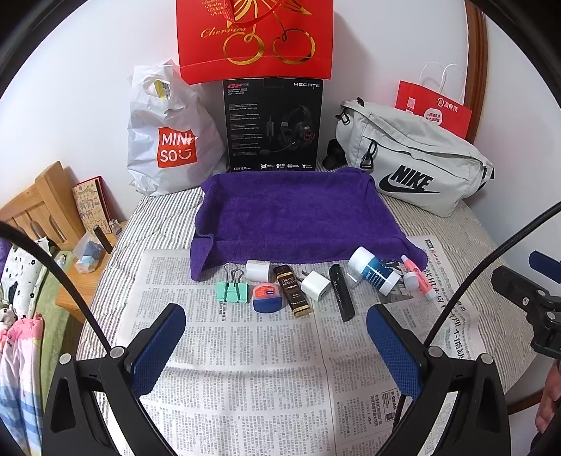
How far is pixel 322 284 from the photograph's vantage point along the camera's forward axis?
26.3 centimetres

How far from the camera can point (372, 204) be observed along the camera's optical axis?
1.336 feet

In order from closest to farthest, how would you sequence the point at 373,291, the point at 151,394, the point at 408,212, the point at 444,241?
the point at 151,394 → the point at 373,291 → the point at 444,241 → the point at 408,212

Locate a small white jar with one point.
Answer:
(411, 280)

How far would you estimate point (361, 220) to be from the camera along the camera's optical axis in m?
0.387

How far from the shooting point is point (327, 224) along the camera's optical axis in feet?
1.234

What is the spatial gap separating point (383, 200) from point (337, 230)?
0.581ft

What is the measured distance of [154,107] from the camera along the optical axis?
28.5 centimetres

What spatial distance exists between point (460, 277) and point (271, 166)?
479mm

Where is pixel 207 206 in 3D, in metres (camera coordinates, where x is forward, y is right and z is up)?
(0.367, -0.129, 0.039)

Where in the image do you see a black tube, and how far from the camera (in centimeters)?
(341,292), 26.3 centimeters

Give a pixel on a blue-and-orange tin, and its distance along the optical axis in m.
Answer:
(268,297), 0.254 m

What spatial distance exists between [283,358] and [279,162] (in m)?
0.424

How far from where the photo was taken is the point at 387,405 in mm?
158

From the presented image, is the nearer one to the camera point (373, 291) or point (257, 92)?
point (373, 291)

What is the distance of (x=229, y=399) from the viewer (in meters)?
0.169

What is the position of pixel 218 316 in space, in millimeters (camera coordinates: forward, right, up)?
(251, -79, -112)

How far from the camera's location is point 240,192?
444 millimetres

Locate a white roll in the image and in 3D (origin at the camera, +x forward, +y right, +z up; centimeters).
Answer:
(258, 270), at (27.8, -2.9, -5.5)

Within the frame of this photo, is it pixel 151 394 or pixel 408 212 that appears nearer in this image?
pixel 151 394

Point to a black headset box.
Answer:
[273,126]

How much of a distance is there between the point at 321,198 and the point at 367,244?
0.534 feet

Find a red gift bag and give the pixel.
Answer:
[256,37]
